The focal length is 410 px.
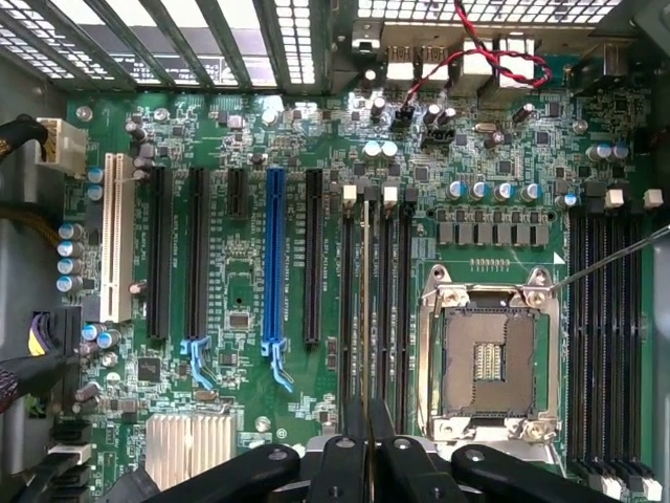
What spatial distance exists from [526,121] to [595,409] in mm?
160

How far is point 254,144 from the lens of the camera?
0.225 meters

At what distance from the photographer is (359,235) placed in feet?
0.731

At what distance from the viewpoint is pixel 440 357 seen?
8.76 inches

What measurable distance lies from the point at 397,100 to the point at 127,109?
0.148m

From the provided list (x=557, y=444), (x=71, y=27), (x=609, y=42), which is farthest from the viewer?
(x=557, y=444)

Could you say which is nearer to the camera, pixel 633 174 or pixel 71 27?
pixel 71 27

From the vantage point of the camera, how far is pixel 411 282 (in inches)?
8.81

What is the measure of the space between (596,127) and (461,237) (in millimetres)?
100

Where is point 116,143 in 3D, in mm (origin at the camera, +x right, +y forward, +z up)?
(-118, 223, 62)

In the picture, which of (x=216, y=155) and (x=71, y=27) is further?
(x=216, y=155)

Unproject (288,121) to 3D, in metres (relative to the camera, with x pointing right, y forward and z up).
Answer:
(-0.025, 0.225, 0.074)

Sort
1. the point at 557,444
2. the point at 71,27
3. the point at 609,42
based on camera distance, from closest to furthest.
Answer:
the point at 71,27 → the point at 609,42 → the point at 557,444

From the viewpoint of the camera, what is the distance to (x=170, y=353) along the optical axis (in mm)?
221

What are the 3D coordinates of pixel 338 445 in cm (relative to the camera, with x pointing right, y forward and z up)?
(0.1, 11.0, -5.1)

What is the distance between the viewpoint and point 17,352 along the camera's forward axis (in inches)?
7.87

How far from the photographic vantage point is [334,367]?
22.2 centimetres

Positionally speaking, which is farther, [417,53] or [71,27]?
[417,53]

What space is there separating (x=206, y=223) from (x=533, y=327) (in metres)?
0.185

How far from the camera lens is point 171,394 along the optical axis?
8.68 inches

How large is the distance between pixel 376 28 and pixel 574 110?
121mm

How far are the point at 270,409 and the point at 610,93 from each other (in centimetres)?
25.6

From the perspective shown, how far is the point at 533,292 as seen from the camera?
21.8 centimetres
